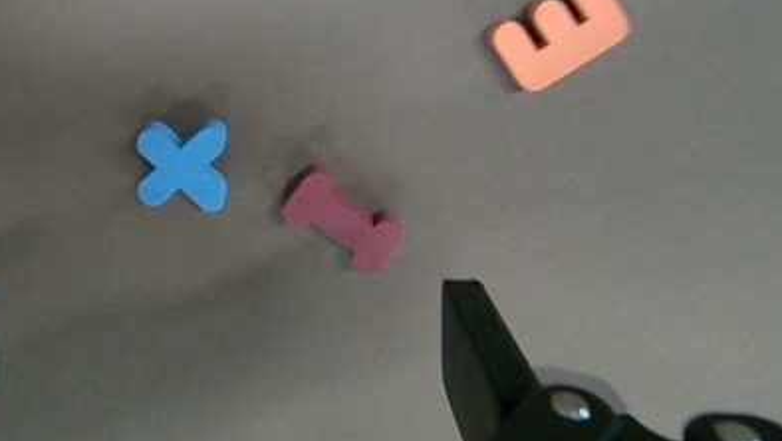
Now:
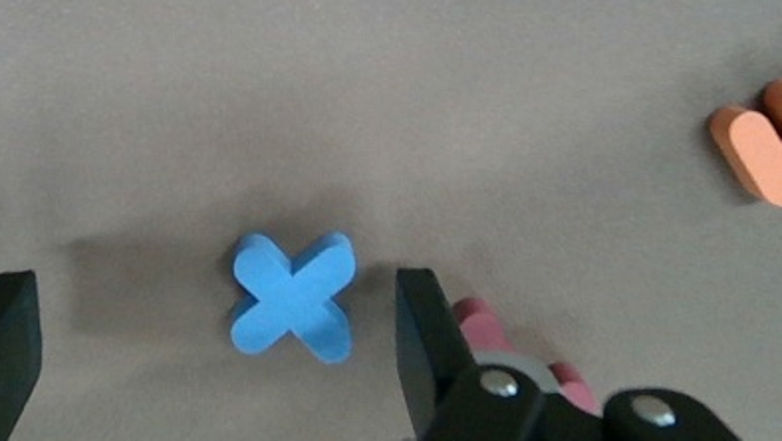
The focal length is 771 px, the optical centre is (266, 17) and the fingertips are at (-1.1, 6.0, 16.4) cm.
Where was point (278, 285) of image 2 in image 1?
[170, 156]
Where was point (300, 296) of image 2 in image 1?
[187, 164]
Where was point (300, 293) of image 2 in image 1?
[186, 161]
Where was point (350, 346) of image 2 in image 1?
[224, 198]
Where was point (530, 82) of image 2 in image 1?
[354, 5]
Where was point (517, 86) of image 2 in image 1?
[344, 8]
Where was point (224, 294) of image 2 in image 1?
[132, 164]
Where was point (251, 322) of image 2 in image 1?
[151, 184]
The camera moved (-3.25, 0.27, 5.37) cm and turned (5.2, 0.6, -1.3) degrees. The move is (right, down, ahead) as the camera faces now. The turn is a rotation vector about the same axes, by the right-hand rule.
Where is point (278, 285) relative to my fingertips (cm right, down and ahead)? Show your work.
In image 1: (170, 156)
Lens distortion: small
Without the rotation = (170, 156) rotated by (-5.2, -0.6, 1.3) degrees = (156, 228)
Disparity in x = 156 - 278 = -122 px
Pixels from centre = 156 - 266 = -110 px
Depth = (focal length × move right - pixels from centre × move ahead) / disparity = (771 × (-3.25) - (-110) × 5.37) / (-122) = (-2505.75 - (-590.7)) / (-122) = -1915.05 / (-122) = 15.7 cm
Right of the camera = (x - centre x) × depth / focal length = (278 - 266) × 15.7 / 771 = 0.2 cm
Down from the camera = (y - centre y) × depth / focal length = (285 - 17) × 15.7 / 771 = 5.5 cm
From the fingertips = (right, down, depth) - fingertips = (0.2, 5.5, 15.7) - (-1.1, 6.0, 16.4) = (1.3, -0.5, -0.7) cm
Would closing now pinch that exact spot? yes
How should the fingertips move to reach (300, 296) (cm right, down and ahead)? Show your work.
In image 1: (187, 164)
Lens distortion: small
Without the rotation = (187, 164) rotated by (-5.2, -0.6, 1.3) degrees = (173, 236)
Disparity in x = 173 - 300 = -127 px
Pixels from centre = 173 - 266 = -93 px
Depth = (focal length × move right - pixels from centre × move ahead) / disparity = (771 × (-3.25) - (-93) × 5.37) / (-127) = (-2505.75 - (-499.41)) / (-127) = -2006.34 / (-127) = 15.8 cm
Right of the camera = (x - centre x) × depth / focal length = (300 - 266) × 15.8 / 771 = 0.7 cm
Down from the camera = (y - centre y) × depth / focal length = (296 - 17) × 15.8 / 771 = 5.7 cm
From the fingertips = (right, down, depth) - fingertips = (0.7, 5.7, 15.8) - (-1.1, 6.0, 16.4) = (1.8, -0.3, -0.6) cm
Would closing now pinch that exact spot? yes
